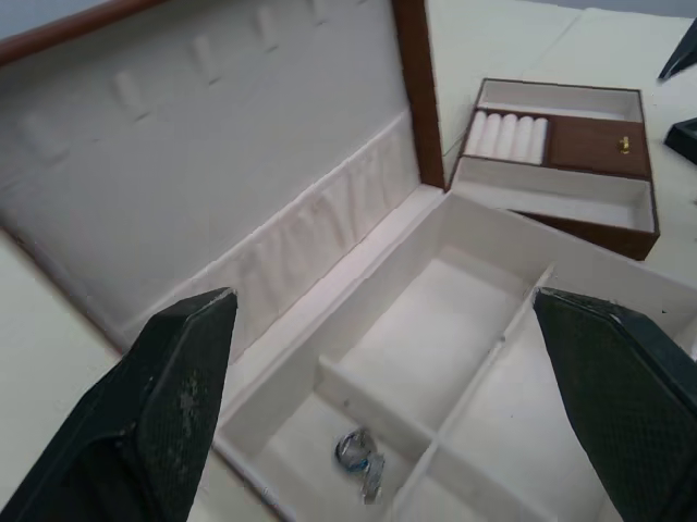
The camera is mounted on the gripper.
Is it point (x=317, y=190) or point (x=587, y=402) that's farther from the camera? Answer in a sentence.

Of the two, point (x=317, y=190) and point (x=587, y=402), the farther is point (x=317, y=190).

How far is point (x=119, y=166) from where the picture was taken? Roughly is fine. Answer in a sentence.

The distance between the lens and point (x=119, y=166) is 16 cm.

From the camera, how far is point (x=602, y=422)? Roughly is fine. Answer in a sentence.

From the lens, point (x=602, y=422) is about 8 cm away.

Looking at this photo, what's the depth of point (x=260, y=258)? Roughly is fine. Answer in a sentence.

Along the camera's viewing axis, point (x=260, y=258) is 23 cm out.

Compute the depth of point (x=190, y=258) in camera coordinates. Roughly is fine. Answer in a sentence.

The depth of point (x=190, y=258) is 20 cm.

